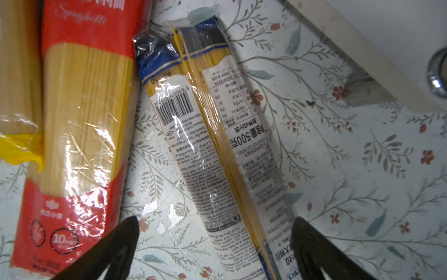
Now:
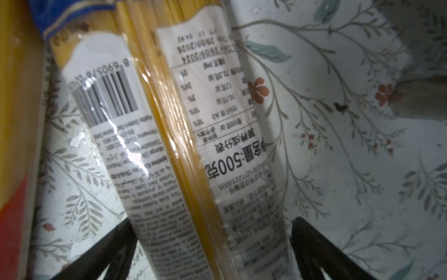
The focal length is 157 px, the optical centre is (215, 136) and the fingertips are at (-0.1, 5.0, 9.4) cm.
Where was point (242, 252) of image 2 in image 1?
[256, 194]
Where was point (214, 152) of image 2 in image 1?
[234, 132]
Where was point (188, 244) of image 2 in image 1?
[223, 187]
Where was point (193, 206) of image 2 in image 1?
[224, 163]
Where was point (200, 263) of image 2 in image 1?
[230, 200]
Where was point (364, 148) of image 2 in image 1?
[331, 129]
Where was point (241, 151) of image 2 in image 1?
[249, 131]
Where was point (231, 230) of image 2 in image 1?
[247, 179]
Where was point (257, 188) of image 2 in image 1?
[261, 154]
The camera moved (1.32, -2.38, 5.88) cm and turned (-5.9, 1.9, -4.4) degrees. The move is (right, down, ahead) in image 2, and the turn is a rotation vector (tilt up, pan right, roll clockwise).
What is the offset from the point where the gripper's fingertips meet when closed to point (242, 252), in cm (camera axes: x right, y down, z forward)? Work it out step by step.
Same point in image 1: (256, 194)
Lens distortion: small
Without the rotation = (256, 194) rotated by (5.9, -1.9, 4.4) degrees = (245, 179)
Parallax in y = 179 - 252 = -73 px
Pixels from centre = 179 - 136 = 43 px
Depth = (focal length × move down - pixels from centre × move ahead) / parallax = (157 × (-2.38) - 43 × 5.88) / (-73) = (-373.66 - 252.84) / (-73) = -626.5 / (-73) = 8.6 cm
Right of the camera ≈ 1.5 cm
Down from the camera ≈ 6.0 cm
From the fingertips = (right, down, depth) - fingertips = (1.5, 6.0, 8.6) - (-0.1, 5.0, 9.4) = (1.6, 1.0, -0.8) cm
Would closing now pinch that exact spot? yes
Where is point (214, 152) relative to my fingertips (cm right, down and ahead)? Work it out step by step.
Same point in image 1: (234, 132)
Lens distortion: small
Without the rotation = (234, 132) rotated by (5.9, -1.9, 4.4) degrees = (230, 117)
Parallax in y = 117 - 152 = -35 px
Pixels from centre = 117 - 136 = -19 px
Depth = (focal length × move down - pixels from centre × move ahead) / parallax = (157 × (-2.38) - (-19) × 5.88) / (-35) = (-373.66 - (-111.72)) / (-35) = -261.94 / (-35) = 7.5 cm
Right of the camera = (x - centre x) × depth / focal length = (214 - 215) × 7.5 / 157 = 0.0 cm
Down from the camera = (y - centre y) × depth / focal length = (152 - 136) × 7.5 / 157 = 0.8 cm
From the fingertips = (right, down, depth) - fingertips = (0.0, 0.8, 7.5) - (-0.1, 5.0, 9.4) = (0.1, -4.2, -1.9) cm
Would closing now pinch that exact spot? no
